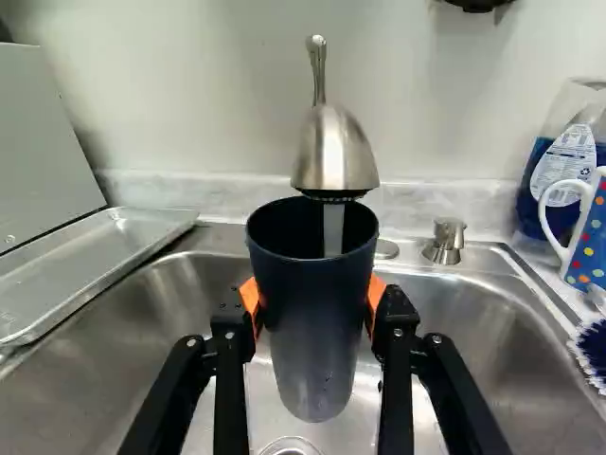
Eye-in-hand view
Operator: Depth check: which is nearer the camera, the sink at x=483, y=332 or the spot at x=386, y=129? Answer in a sentence.
Robot: Out of the sink at x=483, y=332 and the spot at x=386, y=129, closest to the camera is the sink at x=483, y=332.
Operator: Order the spot at x=85, y=108 and the faucet at x=334, y=155 by distance to the camera: which is closest? Answer in a sentence.
Robot: Weighing the spot at x=85, y=108 against the faucet at x=334, y=155 for camera distance, the nearer is the faucet at x=334, y=155.
Operator: Need depth of the spot at x=490, y=212 from the camera. Answer in a sentence.
Robot: The range from the camera to the spot at x=490, y=212 is 38.0 cm.
